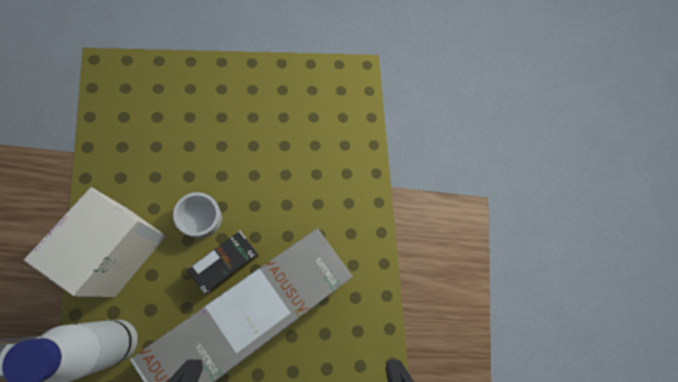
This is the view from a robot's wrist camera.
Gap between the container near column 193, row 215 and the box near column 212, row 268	18 mm
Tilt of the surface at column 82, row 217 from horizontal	0 deg
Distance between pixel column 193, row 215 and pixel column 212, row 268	68 mm
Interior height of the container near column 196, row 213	21 mm
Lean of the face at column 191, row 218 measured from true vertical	90 deg
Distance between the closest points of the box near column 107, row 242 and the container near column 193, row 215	18 mm
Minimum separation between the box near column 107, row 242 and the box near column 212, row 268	46 mm
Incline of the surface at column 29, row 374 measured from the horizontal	0 deg
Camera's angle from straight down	18 deg
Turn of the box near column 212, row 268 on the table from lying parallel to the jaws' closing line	40 deg
